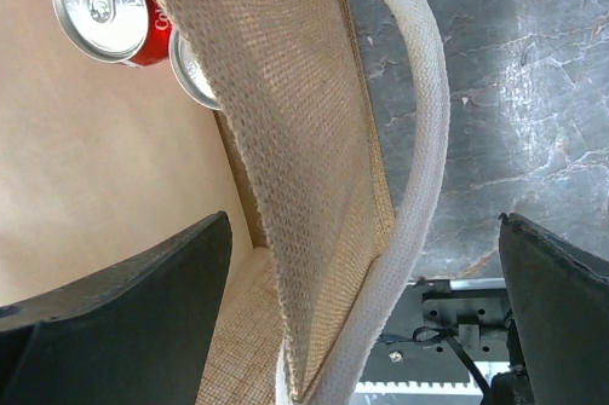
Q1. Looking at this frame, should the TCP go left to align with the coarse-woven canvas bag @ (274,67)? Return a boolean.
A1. True

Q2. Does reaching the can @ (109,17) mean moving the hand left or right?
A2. left

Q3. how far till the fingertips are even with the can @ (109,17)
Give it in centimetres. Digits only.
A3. 13

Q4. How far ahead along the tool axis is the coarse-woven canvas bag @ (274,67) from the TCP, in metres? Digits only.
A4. 0.03

